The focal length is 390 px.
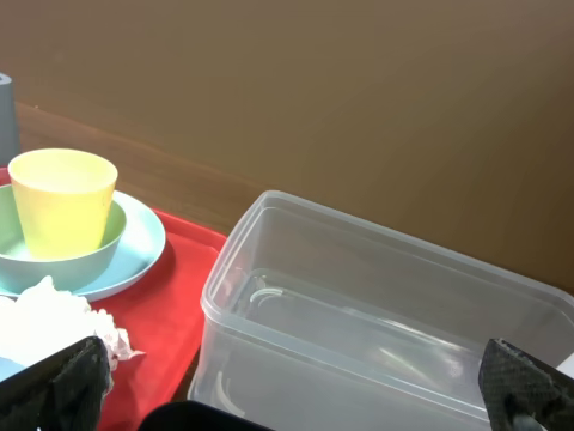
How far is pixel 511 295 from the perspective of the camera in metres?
0.36

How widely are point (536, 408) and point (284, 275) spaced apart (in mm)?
333

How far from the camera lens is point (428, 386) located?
33.6 cm

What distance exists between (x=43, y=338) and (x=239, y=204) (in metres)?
0.34

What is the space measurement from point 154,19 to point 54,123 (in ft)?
0.74

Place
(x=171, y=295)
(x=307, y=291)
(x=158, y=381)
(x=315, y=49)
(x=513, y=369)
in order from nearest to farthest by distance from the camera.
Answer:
(x=513, y=369), (x=158, y=381), (x=171, y=295), (x=307, y=291), (x=315, y=49)

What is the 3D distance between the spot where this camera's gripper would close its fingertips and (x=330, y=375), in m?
0.14

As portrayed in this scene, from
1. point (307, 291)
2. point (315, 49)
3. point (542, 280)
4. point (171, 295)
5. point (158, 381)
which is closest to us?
point (158, 381)

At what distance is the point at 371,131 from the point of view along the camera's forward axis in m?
0.56

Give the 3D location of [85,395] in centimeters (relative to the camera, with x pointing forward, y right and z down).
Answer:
(8.6, -4.4, 4.0)

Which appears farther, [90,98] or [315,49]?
[90,98]

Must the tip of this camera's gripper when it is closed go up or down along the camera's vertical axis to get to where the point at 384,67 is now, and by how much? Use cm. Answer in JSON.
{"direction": "up", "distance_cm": 23.6}

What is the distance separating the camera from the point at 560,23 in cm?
46.8

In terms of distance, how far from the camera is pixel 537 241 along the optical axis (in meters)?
0.58

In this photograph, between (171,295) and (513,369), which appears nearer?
(513,369)

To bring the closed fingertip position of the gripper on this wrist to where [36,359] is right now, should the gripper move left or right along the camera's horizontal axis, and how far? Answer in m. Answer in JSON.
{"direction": "left", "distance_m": 0.133}

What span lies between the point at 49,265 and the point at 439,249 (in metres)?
0.33

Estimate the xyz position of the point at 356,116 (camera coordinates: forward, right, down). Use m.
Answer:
(0.559, 0.101, -0.143)

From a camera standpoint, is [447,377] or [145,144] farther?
[145,144]

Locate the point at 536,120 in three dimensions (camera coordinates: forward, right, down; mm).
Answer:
(516, 338, -129)

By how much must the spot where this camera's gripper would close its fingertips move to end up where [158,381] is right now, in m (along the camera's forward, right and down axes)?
(0.177, -0.091, 0.081)

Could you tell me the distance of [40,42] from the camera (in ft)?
1.98

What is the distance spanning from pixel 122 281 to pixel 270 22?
40.0 cm

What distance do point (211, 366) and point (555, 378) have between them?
213 millimetres

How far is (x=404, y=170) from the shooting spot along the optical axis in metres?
0.58

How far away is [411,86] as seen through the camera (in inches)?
20.83

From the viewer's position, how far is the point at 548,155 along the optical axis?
530 millimetres
